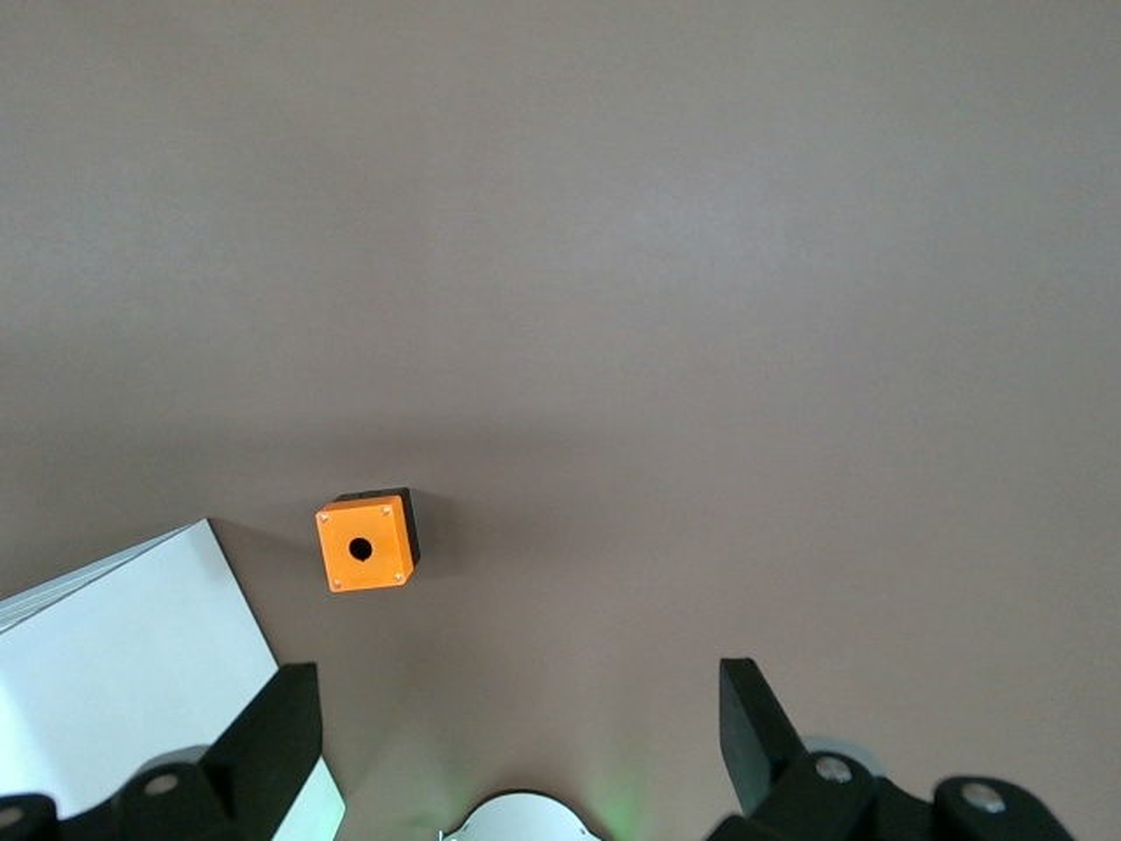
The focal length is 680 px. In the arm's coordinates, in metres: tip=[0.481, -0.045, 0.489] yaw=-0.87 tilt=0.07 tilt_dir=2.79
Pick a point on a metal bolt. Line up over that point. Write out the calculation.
Metal bolt: pixel (978, 796)
Where the gripper would land: (579, 408)
Gap right in the image ≈ 0.072 m
Gap up in the image ≈ 0.017 m (measured parallel to the ground, though from here the point appears below the landing spot)
Image right, in the arm's axes = (cos(yaw), sin(yaw)) = (cos(-0.87), sin(-0.87)) = (0.645, -0.764)
Image up, in the arm's axes = (-sin(yaw), cos(yaw)) = (0.764, 0.645)
Move = gap right × image right + gap up × image up = 0.072 × (0.645, -0.764) + 0.017 × (0.764, 0.645) = (0.059, -0.044) m
New position = tip + move = (0.481, -0.045) + (0.059, -0.044) = (0.540, -0.089) m
Length of the move = √(0.059² + (-0.044)²) = 0.074 m
Lined up before moving (within 0.02 m)? 0.074 ≥ 0.02, so no
